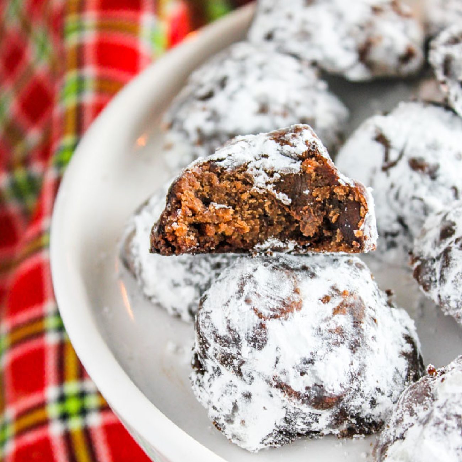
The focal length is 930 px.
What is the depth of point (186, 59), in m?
0.222
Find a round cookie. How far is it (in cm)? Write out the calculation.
Location: (300, 350)
Opposite edges: (193, 358), (418, 343)
Size in the image = sqrt((418 - 193)**2 + (358 - 343)**2) = 225 px
Physical size ~ 4.0 cm
Depth = focal length * physical size / size in the image = 930 * 4.0 / 225 = 16.5 cm
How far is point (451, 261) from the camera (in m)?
0.168
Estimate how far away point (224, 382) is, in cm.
16.7
